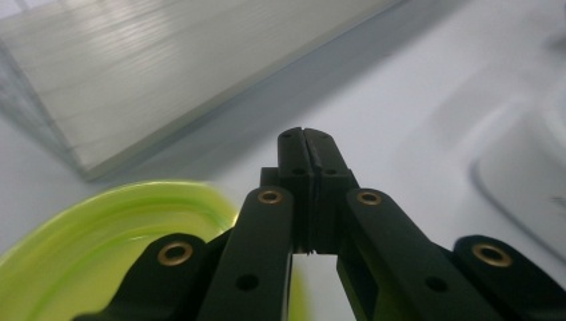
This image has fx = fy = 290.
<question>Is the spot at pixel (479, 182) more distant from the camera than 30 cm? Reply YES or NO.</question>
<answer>NO</answer>
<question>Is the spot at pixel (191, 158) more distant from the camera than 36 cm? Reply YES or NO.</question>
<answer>NO</answer>
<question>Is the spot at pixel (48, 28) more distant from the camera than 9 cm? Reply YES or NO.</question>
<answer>YES</answer>
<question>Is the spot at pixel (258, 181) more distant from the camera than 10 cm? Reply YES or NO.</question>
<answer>YES</answer>
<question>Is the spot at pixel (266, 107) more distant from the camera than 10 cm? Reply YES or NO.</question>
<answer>YES</answer>
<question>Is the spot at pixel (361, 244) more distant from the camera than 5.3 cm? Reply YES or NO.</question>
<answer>YES</answer>
